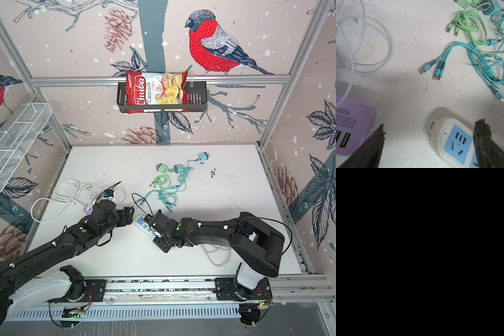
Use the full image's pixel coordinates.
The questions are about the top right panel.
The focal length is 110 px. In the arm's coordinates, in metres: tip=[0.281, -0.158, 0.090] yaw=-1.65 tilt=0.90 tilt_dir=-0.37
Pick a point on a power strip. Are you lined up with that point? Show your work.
Power strip: pixel (455, 141)
Spot straight below the gripper: (408, 126)
Error right in the picture: about 0.059 m
Error up in the picture: about -0.017 m
Picture right, in the arm's axes = (cos(yaw), sin(yaw)) = (cos(-1.65), sin(-1.65)) = (-0.079, -0.997)
Picture up, in the arm's axes = (-sin(yaw), cos(yaw)) = (0.997, -0.079)
Move = error right * picture right + error up * picture up = 0.059 * (-0.079, -0.997) + (-0.017) * (0.997, -0.079) = (-0.022, -0.057) m
New position = tip + move = (0.281, -0.158) + (-0.022, -0.057) = (0.259, -0.215) m
Distance to move = sqrt((-0.022)^2 + (-0.057)^2) = 0.061 m
Lined up (within 0.02 m)? 0.061 >= 0.02, so no
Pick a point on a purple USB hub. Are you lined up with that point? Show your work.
Purple USB hub: pixel (339, 119)
Spot straight below the gripper: (408, 126)
Error right in the picture: about -0.081 m
Error up in the picture: about 0.011 m
Picture right, in the arm's axes = (cos(yaw), sin(yaw)) = (cos(-1.65), sin(-1.65)) = (-0.079, -0.997)
Picture up, in the arm's axes = (-sin(yaw), cos(yaw)) = (0.997, -0.079)
Move = error right * picture right + error up * picture up = -0.081 * (-0.079, -0.997) + 0.011 * (0.997, -0.079) = (0.017, 0.080) m
New position = tip + move = (0.281, -0.158) + (0.017, 0.080) = (0.298, -0.078) m
Distance to move = sqrt(0.017^2 + 0.080^2) = 0.082 m
Lined up (within 0.02 m)? 0.082 >= 0.02, so no
